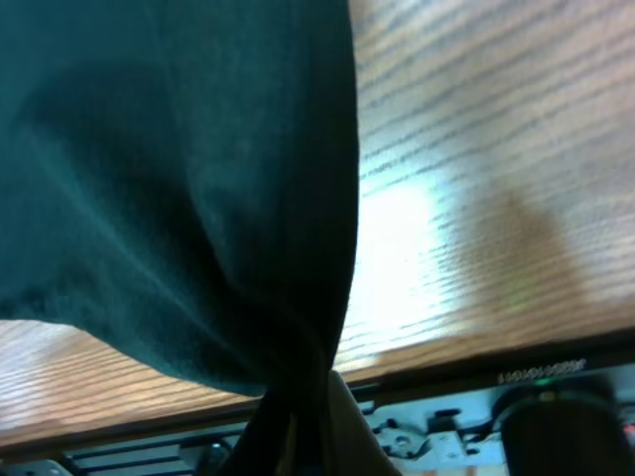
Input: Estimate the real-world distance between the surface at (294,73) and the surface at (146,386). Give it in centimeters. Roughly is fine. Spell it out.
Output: twenty-seven centimetres
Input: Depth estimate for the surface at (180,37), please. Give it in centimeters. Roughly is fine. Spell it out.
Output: nineteen centimetres
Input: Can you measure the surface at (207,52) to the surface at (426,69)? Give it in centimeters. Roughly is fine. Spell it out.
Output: ten centimetres
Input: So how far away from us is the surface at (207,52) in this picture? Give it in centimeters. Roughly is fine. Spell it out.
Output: nineteen centimetres
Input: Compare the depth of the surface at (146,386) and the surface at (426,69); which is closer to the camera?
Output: the surface at (426,69)
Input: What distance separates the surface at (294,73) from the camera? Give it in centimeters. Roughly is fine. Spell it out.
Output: nineteen centimetres
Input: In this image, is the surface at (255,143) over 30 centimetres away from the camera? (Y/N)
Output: N
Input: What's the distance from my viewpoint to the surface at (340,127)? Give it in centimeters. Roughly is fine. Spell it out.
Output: twenty centimetres
